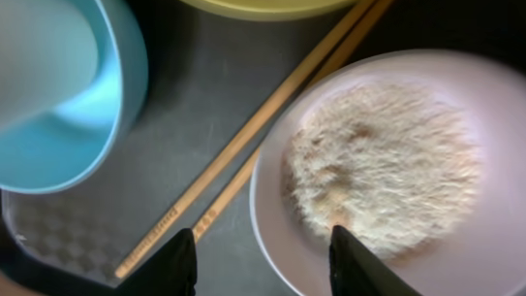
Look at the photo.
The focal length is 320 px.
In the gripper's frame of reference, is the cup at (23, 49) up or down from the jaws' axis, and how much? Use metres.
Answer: It's 0.053 metres up.
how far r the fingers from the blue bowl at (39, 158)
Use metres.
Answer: About 0.138 metres straight-line.
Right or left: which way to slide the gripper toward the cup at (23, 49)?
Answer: Hmm, left.
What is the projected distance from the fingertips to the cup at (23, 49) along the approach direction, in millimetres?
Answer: Around 47 millimetres to go.
